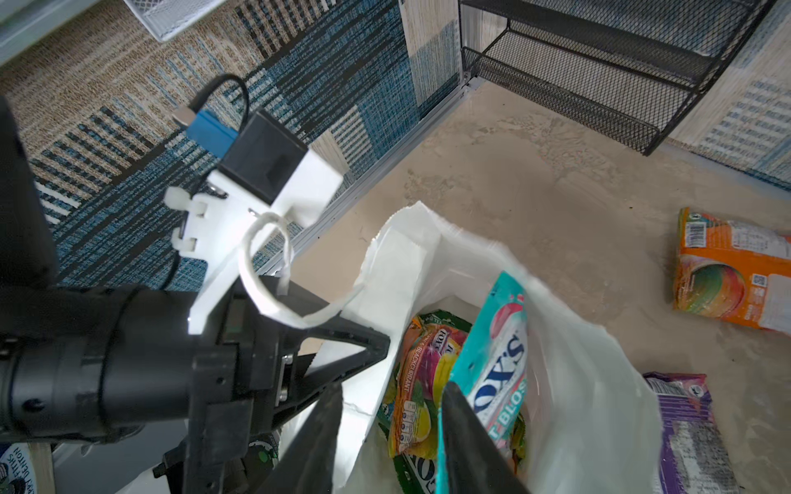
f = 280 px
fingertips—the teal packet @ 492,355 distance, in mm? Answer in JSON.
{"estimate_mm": 122}
